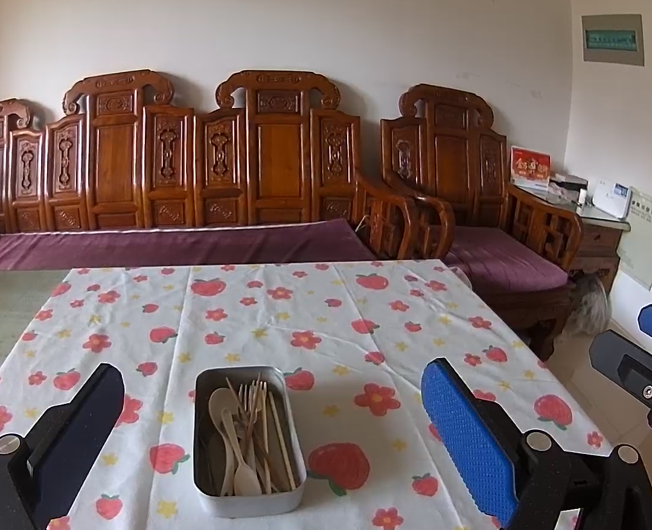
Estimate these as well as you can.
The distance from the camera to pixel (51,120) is 124.2 cm.
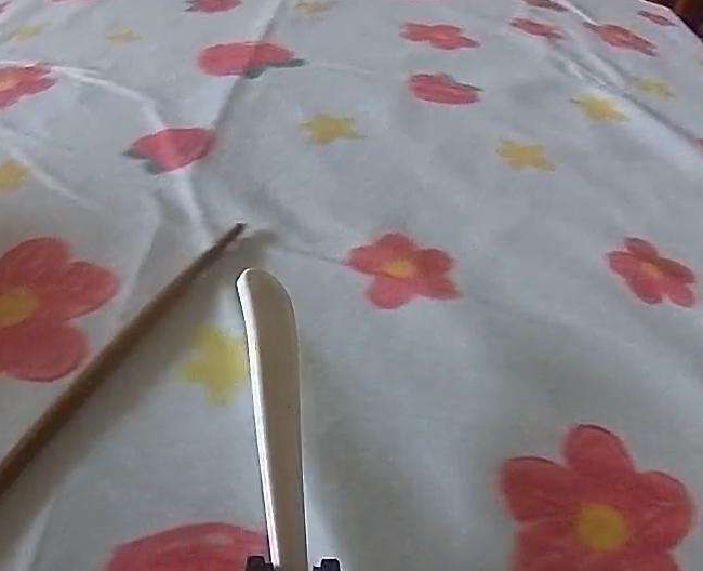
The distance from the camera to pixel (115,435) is 15.5 cm.
